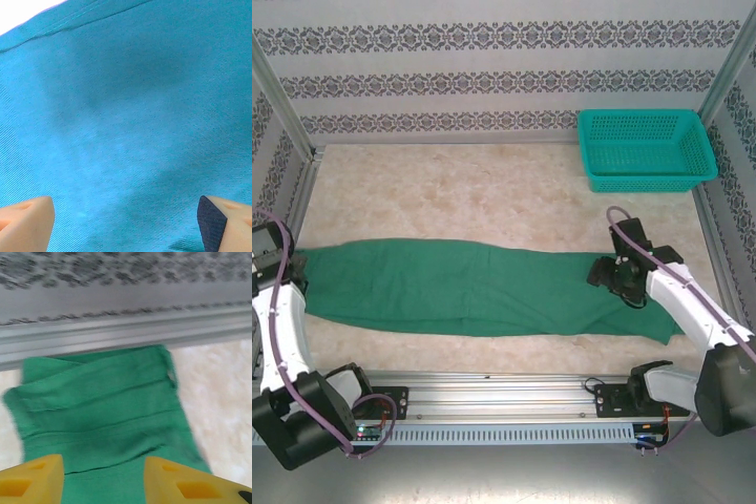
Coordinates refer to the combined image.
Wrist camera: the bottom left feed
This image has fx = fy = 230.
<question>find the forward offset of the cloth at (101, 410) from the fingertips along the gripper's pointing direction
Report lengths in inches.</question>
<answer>Approximately 5 in.</answer>
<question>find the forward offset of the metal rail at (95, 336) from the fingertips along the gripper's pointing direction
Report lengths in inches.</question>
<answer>Approximately 8 in.</answer>
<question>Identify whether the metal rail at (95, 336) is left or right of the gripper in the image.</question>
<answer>Left.</answer>
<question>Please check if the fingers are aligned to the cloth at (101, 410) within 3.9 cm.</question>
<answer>Nope.</answer>
